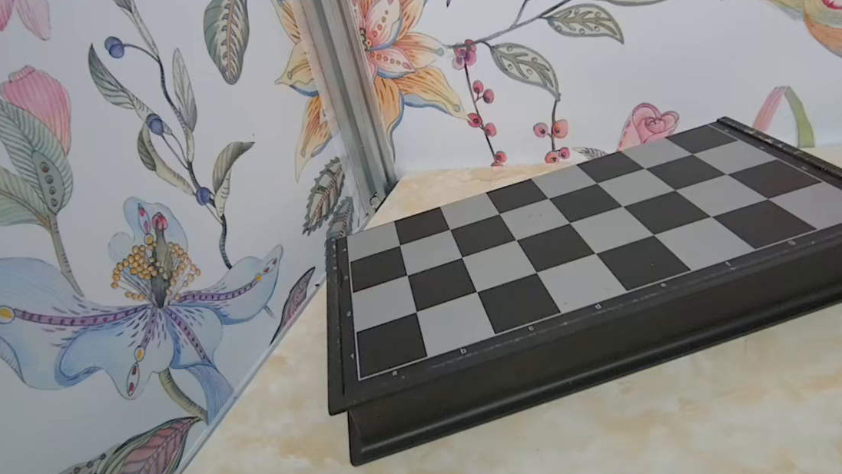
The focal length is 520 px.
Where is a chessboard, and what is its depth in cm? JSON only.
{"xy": [597, 269], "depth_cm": 28.6}
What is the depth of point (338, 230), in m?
0.530
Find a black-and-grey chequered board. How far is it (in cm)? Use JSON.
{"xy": [474, 269], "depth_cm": 31.2}
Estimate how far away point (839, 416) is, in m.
0.226
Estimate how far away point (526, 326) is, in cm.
26.2
